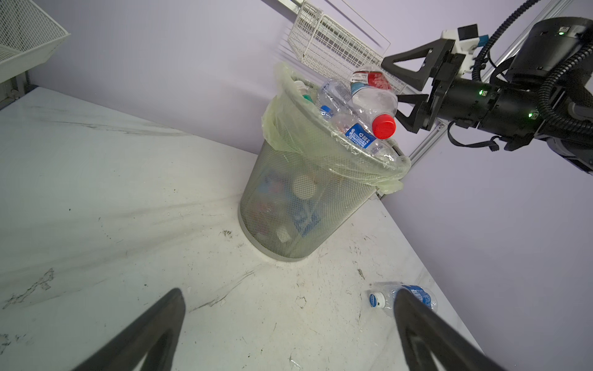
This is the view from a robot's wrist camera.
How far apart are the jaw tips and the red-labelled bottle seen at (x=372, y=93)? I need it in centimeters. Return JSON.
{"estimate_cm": 33.1}
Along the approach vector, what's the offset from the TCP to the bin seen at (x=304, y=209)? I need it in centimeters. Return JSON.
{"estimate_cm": 24.2}
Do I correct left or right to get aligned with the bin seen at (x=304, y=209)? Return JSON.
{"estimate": "right"}
